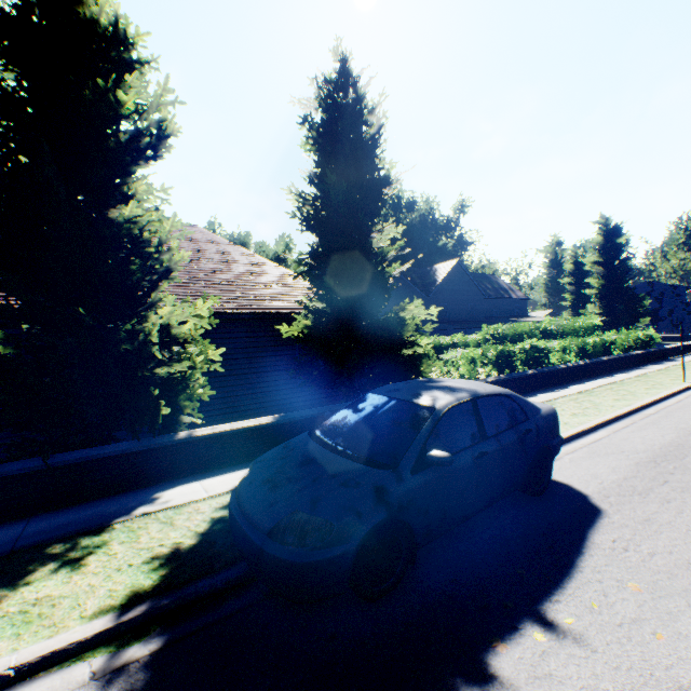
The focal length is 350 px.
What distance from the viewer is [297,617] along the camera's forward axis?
3.01 meters

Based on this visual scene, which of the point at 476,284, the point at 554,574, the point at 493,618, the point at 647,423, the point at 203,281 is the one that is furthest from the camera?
the point at 476,284

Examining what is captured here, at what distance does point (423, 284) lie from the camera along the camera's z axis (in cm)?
4044

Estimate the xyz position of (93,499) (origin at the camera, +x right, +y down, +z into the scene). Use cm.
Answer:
(-401, 245, 550)

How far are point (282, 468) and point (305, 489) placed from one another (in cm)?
55

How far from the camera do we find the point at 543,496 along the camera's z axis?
4918 millimetres

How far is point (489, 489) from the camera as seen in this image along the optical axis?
4.15 meters

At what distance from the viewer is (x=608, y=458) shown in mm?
6168

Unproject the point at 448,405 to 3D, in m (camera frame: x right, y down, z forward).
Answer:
(1.23, 0.71, 4.11)

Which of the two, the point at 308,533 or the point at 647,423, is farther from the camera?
the point at 647,423

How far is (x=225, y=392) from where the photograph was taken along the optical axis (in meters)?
10.7

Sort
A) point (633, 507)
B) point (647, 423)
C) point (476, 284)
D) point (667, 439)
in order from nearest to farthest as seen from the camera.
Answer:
point (633, 507) < point (667, 439) < point (647, 423) < point (476, 284)

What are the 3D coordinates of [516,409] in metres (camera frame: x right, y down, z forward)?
(2.37, 0.89, 4.79)

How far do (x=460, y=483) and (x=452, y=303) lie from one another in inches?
1547

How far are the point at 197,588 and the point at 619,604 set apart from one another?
3.74m

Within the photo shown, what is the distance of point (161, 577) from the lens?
3480mm

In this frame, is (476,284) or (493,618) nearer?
(493,618)

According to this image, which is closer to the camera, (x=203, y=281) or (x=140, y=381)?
(x=140, y=381)

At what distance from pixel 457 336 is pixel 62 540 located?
1034 inches

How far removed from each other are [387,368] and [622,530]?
20.9ft

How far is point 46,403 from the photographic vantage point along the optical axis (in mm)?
6152

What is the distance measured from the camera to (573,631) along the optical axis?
2688 millimetres

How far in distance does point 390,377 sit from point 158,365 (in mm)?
5930
